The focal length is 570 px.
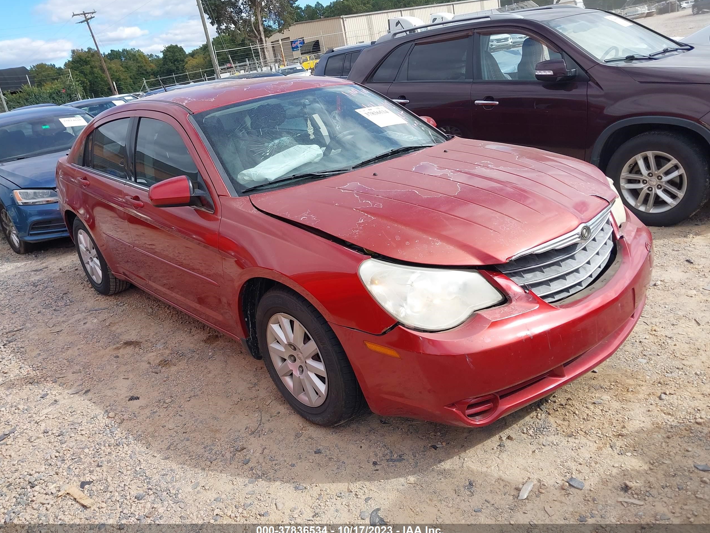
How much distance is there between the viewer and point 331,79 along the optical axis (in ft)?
13.6

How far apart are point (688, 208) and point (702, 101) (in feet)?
2.71

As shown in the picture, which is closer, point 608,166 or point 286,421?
point 286,421

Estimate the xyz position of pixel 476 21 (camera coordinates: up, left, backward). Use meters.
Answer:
(2.46, -1.22, -5.74)

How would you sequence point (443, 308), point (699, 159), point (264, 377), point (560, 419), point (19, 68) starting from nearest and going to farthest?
point (443, 308) → point (560, 419) → point (264, 377) → point (699, 159) → point (19, 68)

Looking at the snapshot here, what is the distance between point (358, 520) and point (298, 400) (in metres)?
0.78

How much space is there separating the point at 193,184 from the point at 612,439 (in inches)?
98.5

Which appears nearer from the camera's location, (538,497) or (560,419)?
(538,497)

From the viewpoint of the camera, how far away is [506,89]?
545cm

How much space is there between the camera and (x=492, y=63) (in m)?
5.65

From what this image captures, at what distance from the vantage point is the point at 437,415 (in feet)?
7.85

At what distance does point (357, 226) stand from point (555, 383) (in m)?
1.08

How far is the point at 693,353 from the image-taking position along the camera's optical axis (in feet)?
10.1

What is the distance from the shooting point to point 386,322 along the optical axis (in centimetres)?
231

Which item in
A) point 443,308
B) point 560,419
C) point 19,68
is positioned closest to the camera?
point 443,308

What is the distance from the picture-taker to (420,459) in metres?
2.63

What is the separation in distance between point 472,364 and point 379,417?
93 cm

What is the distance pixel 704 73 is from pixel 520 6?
1373 cm

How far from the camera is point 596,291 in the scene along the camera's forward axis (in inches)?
99.3

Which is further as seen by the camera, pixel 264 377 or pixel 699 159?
pixel 699 159

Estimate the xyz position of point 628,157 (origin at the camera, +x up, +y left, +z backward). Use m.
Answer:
(0.91, -2.29, -4.80)

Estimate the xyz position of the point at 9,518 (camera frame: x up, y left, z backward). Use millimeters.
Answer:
(-1169, 1603, -2645)

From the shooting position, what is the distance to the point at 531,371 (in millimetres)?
2315
